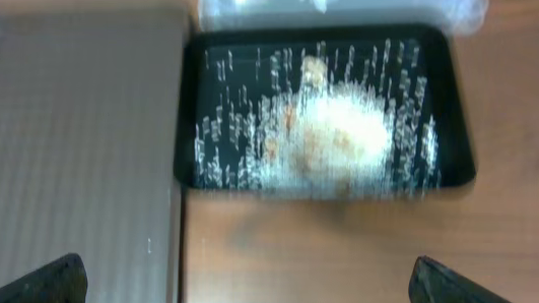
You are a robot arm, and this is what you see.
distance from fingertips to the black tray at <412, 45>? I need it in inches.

14.5in.

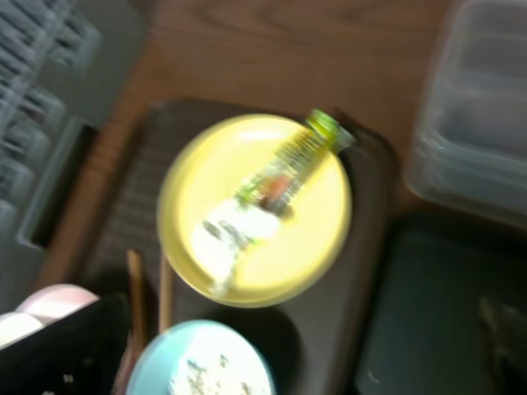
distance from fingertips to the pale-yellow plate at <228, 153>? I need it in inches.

11.9in.

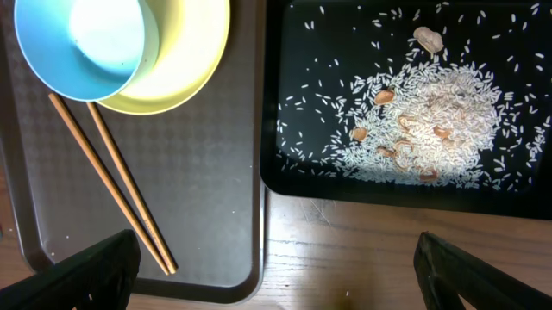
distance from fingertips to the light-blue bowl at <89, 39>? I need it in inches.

11.9in.

